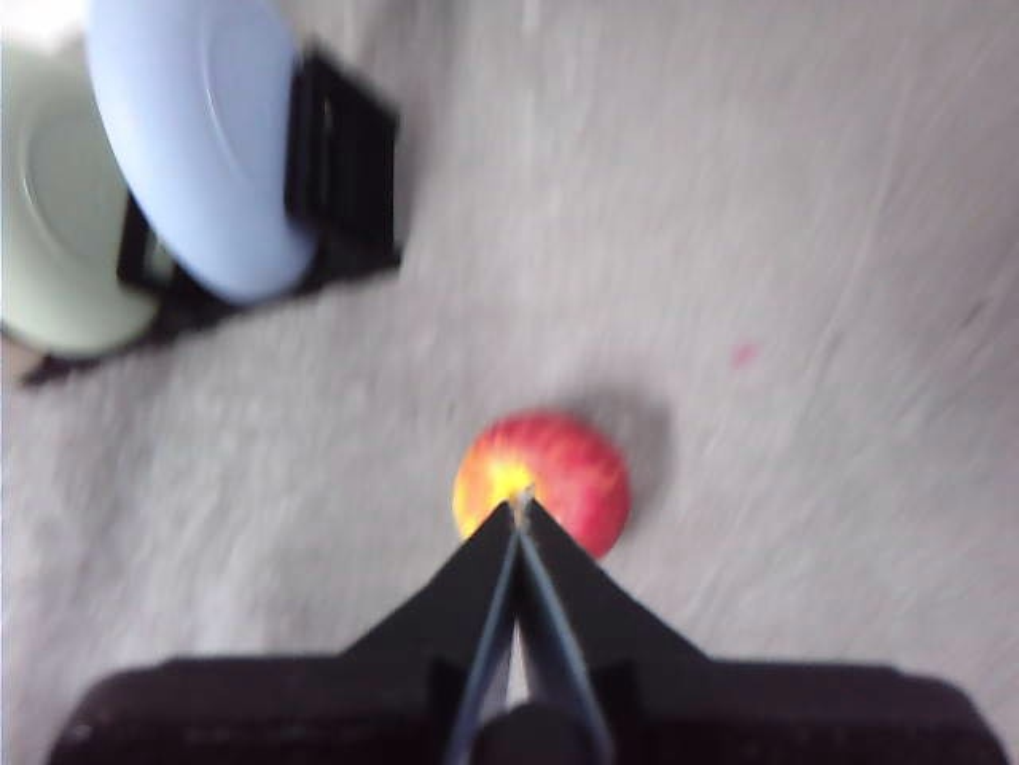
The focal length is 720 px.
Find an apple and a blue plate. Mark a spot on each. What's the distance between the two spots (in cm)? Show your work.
Apple: pixel (550, 475), depth ≈ 28.7 cm
Blue plate: pixel (199, 144), depth ≈ 32.0 cm
Difference in the image plane ≈ 21.0 cm
Depth difference = 32.0 - 28.7 = 3.3 cm
Distance = √(difference in the image plane² + depth difference²) = √(21.0² + 3.3²) = 21.3 cm
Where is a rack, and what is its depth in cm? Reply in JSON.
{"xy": [343, 160], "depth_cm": 42.4}
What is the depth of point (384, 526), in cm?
40.2
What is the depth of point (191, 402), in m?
0.518
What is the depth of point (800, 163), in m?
0.336
